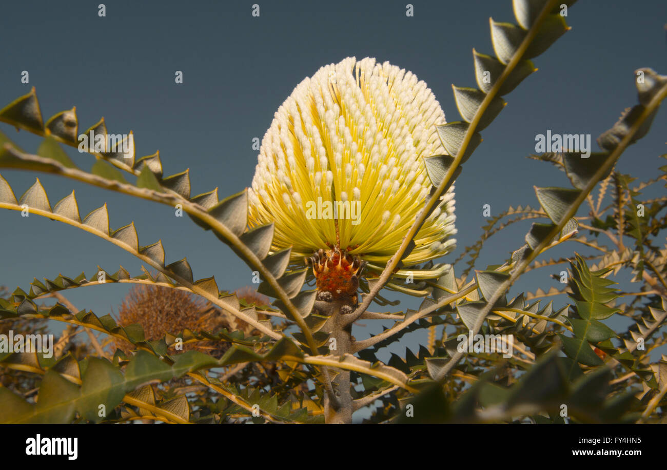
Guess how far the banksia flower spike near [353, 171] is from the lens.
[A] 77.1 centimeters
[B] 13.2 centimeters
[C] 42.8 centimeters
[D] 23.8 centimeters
[D]
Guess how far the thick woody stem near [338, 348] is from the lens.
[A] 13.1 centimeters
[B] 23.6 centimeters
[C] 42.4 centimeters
[B]
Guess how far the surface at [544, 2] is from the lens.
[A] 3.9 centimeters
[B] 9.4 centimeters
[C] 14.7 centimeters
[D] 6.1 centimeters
[C]
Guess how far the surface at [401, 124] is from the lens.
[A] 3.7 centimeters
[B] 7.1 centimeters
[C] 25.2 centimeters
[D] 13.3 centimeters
[C]
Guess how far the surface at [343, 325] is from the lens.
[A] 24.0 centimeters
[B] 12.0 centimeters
[A]
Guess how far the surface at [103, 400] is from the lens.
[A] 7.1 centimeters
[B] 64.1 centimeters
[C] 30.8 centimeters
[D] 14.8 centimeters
[D]
